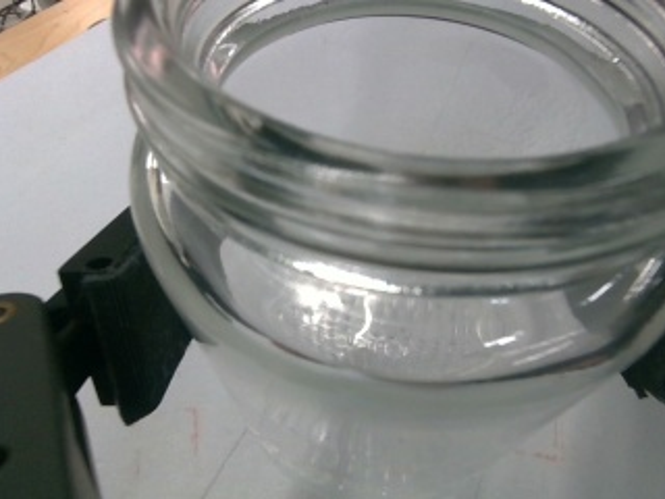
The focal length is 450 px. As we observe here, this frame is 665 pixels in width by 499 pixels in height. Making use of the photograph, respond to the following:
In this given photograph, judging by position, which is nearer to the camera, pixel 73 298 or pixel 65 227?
pixel 73 298

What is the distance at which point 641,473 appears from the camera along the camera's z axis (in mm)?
171

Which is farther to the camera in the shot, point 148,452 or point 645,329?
point 148,452

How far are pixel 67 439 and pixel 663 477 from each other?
210mm

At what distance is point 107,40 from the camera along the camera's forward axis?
14.37 inches

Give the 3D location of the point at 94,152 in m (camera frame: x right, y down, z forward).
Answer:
(-0.149, -0.061, 0.290)

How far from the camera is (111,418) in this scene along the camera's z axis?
0.630 feet

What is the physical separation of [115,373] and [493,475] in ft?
0.501

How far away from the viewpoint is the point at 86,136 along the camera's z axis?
0.985 ft

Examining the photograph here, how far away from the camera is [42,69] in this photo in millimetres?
345

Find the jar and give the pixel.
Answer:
(437, 208)

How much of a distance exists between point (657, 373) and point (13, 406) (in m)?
0.098

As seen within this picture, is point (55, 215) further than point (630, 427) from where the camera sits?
Yes

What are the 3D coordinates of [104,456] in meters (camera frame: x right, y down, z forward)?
(-0.090, 0.082, 0.183)

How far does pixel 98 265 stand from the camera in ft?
0.260

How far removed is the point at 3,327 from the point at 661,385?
0.108 m

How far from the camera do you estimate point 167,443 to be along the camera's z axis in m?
0.185

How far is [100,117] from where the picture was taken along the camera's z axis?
310 mm
